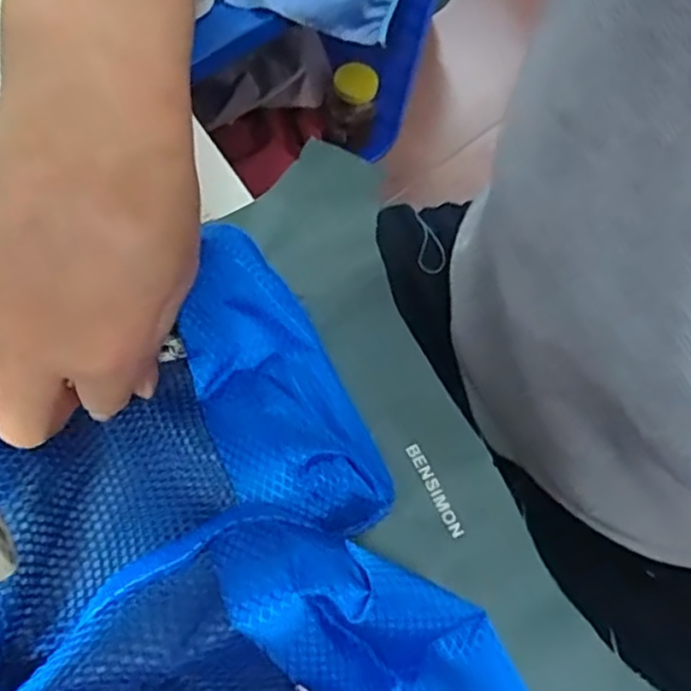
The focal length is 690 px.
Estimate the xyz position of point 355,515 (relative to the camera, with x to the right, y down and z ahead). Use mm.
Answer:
(3, 65, 265)

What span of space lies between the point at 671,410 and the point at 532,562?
0.257 feet

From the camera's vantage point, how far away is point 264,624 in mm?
201

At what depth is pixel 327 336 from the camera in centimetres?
29.2

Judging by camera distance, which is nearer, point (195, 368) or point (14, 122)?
point (14, 122)

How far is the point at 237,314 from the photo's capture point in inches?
10.97

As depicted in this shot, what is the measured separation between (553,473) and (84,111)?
0.325m

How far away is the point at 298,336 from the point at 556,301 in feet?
0.348

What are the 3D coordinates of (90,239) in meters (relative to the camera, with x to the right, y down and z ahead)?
(-0.072, -0.030, 0.188)

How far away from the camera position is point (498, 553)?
27.6 centimetres

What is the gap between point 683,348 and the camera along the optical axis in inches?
9.43

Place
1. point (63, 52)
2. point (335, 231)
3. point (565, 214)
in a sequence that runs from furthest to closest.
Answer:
point (335, 231) → point (565, 214) → point (63, 52)

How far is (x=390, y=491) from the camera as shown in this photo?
271mm

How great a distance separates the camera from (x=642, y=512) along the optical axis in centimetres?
37.9

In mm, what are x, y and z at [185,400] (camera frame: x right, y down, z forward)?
(-65, 22, 273)

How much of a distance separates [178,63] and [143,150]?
0.087ft

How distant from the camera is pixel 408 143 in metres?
1.413

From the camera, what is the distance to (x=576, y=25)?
0.244 m

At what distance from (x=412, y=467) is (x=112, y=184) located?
0.160 meters

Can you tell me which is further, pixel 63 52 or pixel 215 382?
pixel 215 382

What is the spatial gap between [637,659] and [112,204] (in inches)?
16.62

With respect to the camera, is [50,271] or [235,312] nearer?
[50,271]

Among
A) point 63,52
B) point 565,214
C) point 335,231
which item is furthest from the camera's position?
point 335,231
